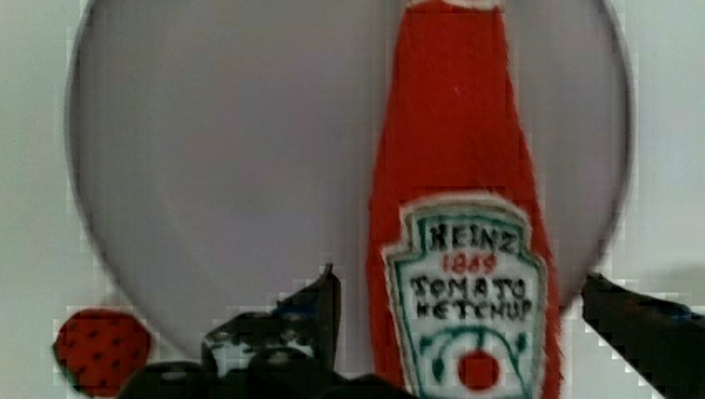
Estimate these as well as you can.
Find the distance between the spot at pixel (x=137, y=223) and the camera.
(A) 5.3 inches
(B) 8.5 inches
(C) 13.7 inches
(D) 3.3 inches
B
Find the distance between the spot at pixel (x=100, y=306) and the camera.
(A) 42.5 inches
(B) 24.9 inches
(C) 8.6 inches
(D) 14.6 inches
C
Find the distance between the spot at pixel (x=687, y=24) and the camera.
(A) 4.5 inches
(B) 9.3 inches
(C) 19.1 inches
B
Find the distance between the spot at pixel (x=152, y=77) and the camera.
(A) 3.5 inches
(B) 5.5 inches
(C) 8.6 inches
C
